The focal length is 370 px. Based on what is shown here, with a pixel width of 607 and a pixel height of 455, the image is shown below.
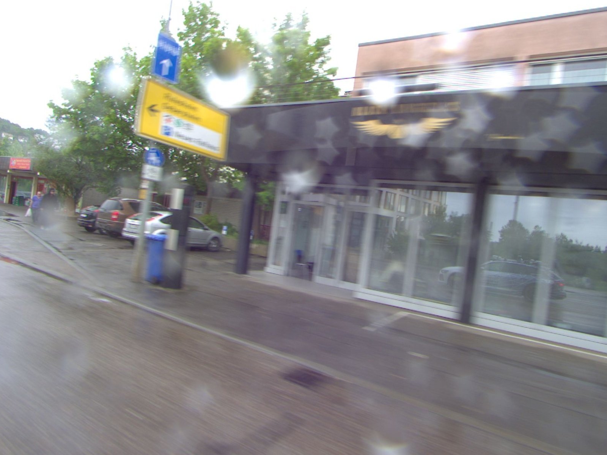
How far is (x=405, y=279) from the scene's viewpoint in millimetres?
8816

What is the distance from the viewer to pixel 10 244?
12266 millimetres

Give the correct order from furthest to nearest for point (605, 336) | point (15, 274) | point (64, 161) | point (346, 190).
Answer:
1. point (64, 161)
2. point (346, 190)
3. point (15, 274)
4. point (605, 336)

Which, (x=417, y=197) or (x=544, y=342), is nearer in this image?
(x=544, y=342)

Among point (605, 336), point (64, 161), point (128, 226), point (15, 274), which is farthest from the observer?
point (64, 161)

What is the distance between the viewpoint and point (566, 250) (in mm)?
7141

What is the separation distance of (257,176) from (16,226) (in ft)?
46.6

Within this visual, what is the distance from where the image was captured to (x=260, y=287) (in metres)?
9.39

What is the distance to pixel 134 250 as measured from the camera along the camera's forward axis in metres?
13.9

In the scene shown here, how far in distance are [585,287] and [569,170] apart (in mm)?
2422

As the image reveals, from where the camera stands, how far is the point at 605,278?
6805mm

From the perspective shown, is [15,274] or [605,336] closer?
[605,336]

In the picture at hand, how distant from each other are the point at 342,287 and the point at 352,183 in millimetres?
2894

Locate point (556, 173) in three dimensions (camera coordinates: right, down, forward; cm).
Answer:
(422, -87, 614)

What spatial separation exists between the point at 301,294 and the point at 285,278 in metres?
2.36

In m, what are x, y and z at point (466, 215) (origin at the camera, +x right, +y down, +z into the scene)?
(3.53, -0.24, 7.99)

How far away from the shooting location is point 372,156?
25.8 feet

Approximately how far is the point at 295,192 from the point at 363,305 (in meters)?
4.66

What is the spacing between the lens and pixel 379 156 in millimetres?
7831

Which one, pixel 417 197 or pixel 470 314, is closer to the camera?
pixel 470 314

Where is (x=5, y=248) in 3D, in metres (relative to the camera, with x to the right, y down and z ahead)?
(-8.83, 0.61, 11.36)

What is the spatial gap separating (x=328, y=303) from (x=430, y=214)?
3084 millimetres

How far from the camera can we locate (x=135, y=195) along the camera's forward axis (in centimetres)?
3424
